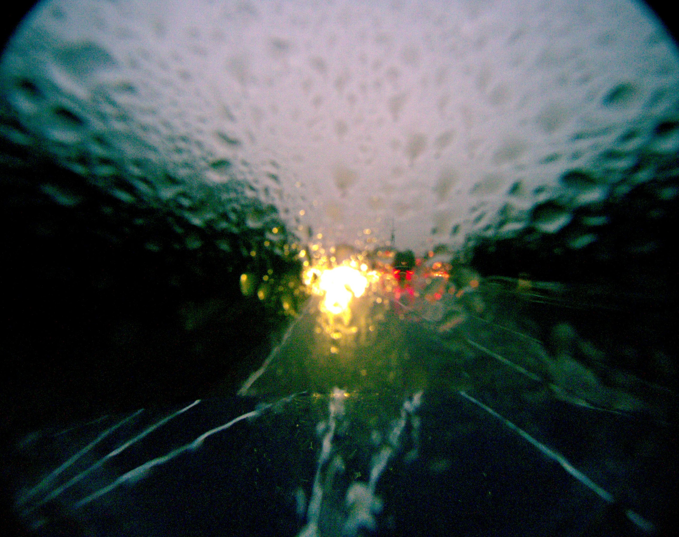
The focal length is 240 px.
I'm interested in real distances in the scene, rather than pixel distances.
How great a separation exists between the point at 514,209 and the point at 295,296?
24566mm

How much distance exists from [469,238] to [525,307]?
84.5 ft

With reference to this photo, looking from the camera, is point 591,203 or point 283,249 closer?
point 591,203

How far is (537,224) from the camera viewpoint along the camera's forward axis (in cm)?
2035

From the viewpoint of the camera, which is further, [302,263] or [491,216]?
[302,263]

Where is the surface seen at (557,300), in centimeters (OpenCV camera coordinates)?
(990, 132, 1092)

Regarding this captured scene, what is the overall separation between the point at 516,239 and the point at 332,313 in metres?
24.7

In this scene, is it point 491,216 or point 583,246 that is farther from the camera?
point 491,216

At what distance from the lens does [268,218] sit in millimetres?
48195

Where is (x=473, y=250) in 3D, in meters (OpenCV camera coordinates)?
(19.53, -3.12, 35.12)

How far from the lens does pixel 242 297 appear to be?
16.3 metres

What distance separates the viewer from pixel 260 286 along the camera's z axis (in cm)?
2153

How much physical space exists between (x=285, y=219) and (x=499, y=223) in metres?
56.5

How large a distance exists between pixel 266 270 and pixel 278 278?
4.48m

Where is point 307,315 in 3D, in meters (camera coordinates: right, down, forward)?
(-1.25, 1.65, 8.98)

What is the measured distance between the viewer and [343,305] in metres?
10.7

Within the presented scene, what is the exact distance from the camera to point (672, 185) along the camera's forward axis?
11.5 meters

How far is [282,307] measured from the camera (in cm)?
1108

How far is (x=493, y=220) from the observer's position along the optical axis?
1045 inches

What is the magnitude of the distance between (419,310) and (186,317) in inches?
368

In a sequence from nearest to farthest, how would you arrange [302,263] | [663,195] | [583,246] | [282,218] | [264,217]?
[663,195]
[583,246]
[264,217]
[302,263]
[282,218]

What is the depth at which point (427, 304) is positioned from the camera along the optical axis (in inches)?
406

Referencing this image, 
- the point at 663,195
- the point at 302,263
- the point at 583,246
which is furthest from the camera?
the point at 302,263
